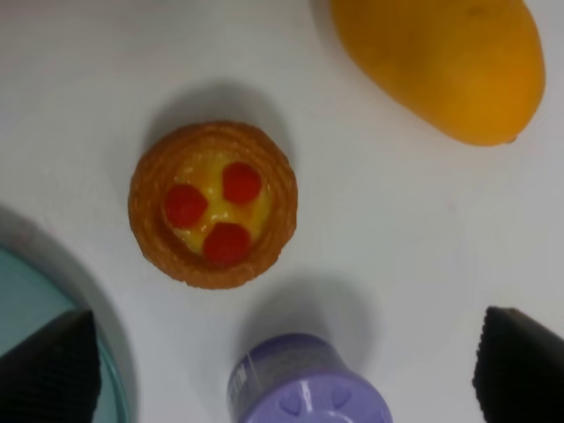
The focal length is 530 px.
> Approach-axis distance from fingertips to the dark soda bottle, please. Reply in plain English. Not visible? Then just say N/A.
N/A
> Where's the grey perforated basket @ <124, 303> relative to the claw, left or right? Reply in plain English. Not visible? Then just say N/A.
N/A
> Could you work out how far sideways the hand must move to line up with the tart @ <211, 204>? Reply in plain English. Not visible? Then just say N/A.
32 mm left, more or less.
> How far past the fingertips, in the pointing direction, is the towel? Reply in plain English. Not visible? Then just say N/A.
N/A
